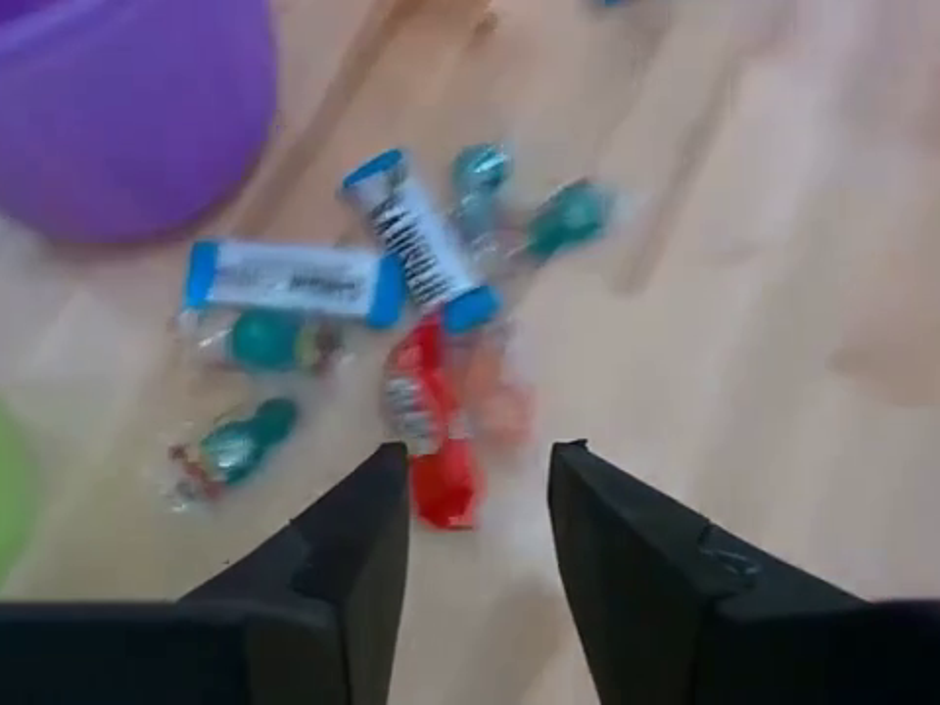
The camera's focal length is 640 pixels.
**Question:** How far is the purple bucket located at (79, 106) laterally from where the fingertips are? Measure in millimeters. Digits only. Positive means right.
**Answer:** -111

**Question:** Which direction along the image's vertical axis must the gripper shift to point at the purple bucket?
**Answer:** up

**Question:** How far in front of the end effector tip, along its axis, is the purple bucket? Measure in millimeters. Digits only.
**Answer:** 100

